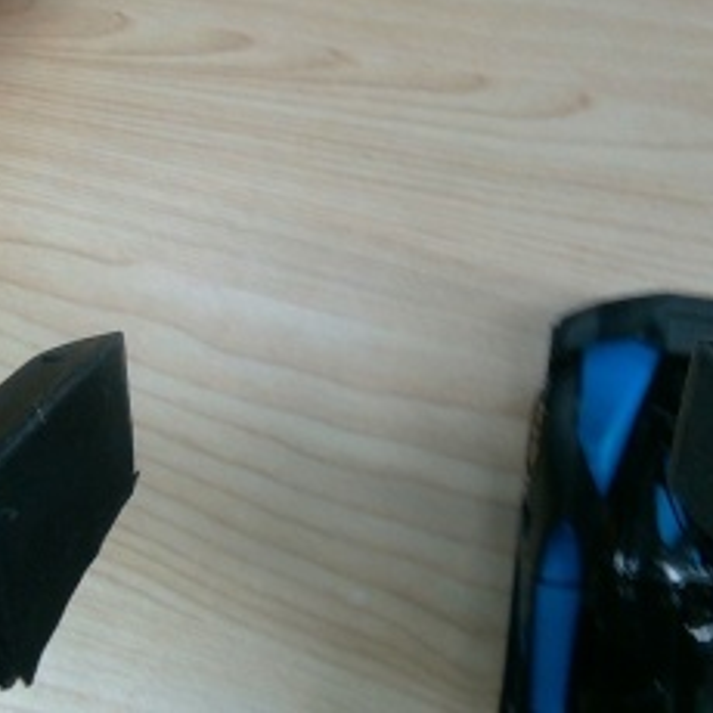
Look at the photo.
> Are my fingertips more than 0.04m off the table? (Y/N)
Y
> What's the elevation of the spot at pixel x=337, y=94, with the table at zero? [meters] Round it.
0.00m
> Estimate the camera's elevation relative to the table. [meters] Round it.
0.17m
